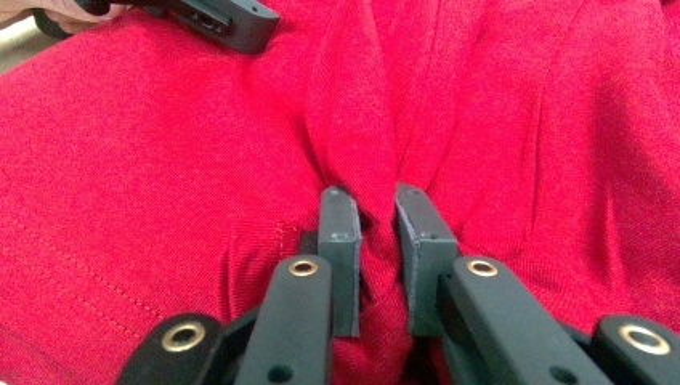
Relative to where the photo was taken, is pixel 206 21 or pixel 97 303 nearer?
pixel 97 303

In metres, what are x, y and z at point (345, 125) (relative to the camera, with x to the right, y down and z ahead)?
(0.002, -0.019, 0.101)

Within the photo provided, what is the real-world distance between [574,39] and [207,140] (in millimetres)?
137

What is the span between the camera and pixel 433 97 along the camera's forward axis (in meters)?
0.115

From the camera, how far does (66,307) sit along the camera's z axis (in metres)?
0.086

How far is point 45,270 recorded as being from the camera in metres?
0.090

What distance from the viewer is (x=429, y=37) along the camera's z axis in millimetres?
127

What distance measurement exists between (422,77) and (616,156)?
2.41 inches

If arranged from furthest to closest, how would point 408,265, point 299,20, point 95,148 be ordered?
point 299,20 → point 95,148 → point 408,265

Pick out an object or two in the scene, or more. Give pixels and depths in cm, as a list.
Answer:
- red cloth [162,161]: 11.1 cm

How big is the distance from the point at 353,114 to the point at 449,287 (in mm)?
57

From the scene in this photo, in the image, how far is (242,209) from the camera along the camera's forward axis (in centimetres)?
9.9

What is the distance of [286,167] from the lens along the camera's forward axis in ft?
0.364

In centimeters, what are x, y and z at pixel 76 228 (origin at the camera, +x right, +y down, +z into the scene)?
(-7.3, 1.0, 9.6)

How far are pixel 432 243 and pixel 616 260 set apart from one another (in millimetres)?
57

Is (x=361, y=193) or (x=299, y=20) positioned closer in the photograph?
(x=361, y=193)

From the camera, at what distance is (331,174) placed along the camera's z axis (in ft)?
0.329

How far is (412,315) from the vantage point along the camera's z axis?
75 mm
